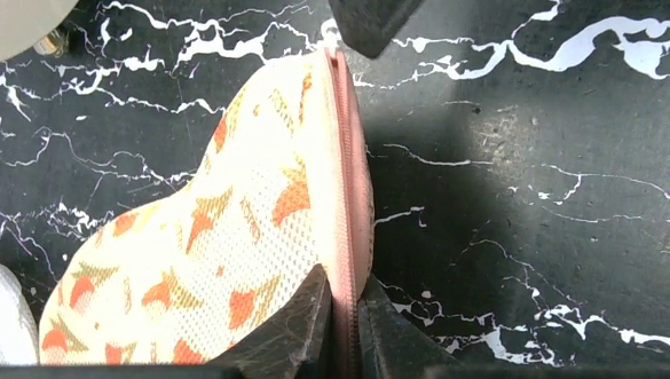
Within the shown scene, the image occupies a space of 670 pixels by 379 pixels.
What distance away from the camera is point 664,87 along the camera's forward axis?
196mm

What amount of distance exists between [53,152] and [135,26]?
0.382ft

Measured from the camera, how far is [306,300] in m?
0.11

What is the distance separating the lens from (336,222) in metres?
0.13

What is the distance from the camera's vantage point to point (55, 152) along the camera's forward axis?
1.199 ft

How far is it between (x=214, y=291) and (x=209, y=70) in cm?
14.4

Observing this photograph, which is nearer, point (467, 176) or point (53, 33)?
point (467, 176)

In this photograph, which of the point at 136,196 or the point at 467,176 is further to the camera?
the point at 136,196

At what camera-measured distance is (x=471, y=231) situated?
232mm

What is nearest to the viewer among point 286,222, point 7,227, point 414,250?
point 286,222

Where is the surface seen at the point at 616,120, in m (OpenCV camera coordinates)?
(0.118, -0.029, 0.204)

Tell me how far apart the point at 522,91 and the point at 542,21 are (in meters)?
0.03

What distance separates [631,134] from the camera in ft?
0.66

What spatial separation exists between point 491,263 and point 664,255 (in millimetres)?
70

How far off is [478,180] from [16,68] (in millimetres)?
352

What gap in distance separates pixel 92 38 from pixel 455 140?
25.9 centimetres

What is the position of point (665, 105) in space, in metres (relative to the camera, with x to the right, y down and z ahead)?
(0.134, -0.034, 0.196)

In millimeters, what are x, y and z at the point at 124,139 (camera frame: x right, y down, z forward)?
(-139, -33, 334)

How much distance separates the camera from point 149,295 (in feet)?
0.85

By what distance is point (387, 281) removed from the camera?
25.1 centimetres

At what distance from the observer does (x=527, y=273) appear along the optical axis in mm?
221

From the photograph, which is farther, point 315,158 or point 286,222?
point 286,222

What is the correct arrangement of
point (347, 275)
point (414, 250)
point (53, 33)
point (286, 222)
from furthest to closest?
point (53, 33) > point (414, 250) > point (286, 222) > point (347, 275)
